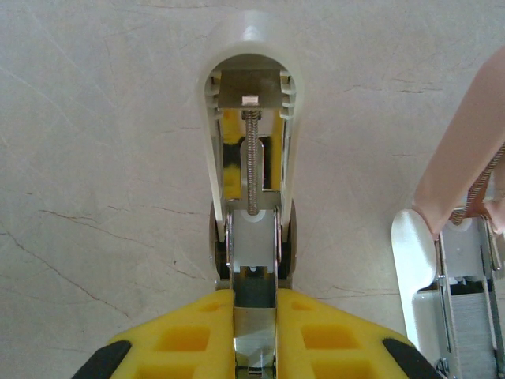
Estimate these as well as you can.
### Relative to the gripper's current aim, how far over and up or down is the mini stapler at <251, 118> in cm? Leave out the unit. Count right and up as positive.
[-0.1, 5.5]

